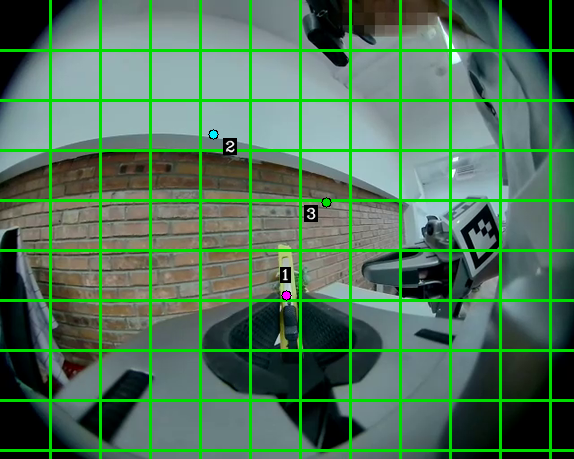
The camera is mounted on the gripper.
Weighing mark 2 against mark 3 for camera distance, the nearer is mark 2.
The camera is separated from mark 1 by 11 cm.
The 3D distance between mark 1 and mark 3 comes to 84 cm.
